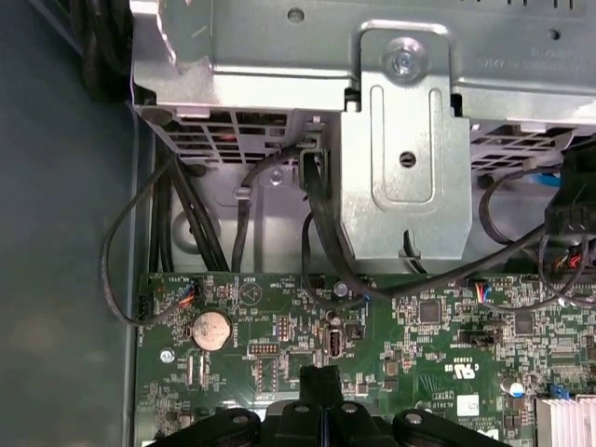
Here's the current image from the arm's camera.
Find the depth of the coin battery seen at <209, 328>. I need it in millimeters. Depth: 195 mm.
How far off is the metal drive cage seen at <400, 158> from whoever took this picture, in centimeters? The camera is 13.3 cm from the metal drive cage seen at <400, 158>.
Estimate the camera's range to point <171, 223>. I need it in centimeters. Looks like 21.9 cm.
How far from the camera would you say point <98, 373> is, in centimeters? The depth is 16.0 cm.
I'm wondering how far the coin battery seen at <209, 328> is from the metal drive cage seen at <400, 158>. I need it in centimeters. About 13.0 cm, straight-line.
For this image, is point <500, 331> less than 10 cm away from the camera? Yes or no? no
